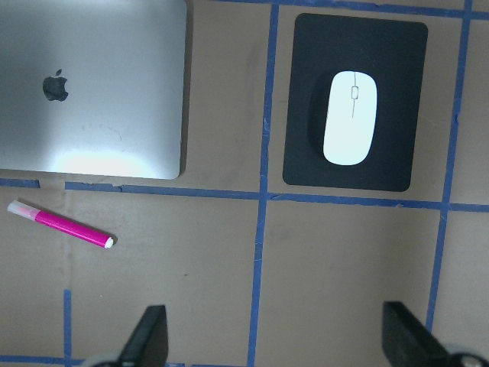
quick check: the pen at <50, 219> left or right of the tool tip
left

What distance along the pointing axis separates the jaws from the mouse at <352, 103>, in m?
approximately 0.276 metres

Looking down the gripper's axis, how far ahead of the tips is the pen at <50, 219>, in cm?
approximately 28.2 centimetres

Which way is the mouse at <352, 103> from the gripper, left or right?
right

